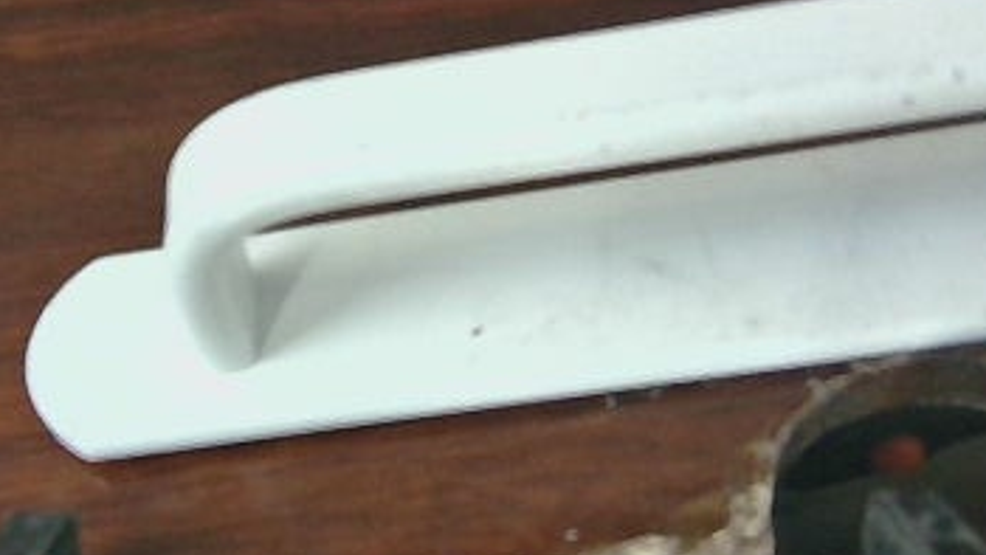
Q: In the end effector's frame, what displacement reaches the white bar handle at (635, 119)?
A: right 15 millimeters, up 50 millimeters, back 19 millimeters
